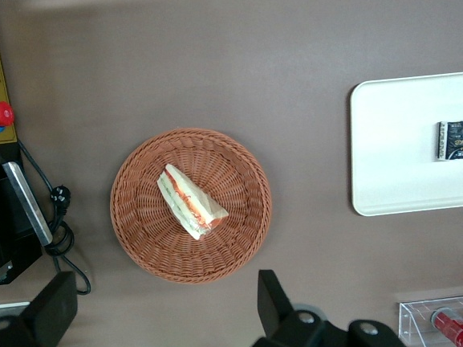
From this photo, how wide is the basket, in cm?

29.4

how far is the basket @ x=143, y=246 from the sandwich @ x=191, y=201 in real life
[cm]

15.7

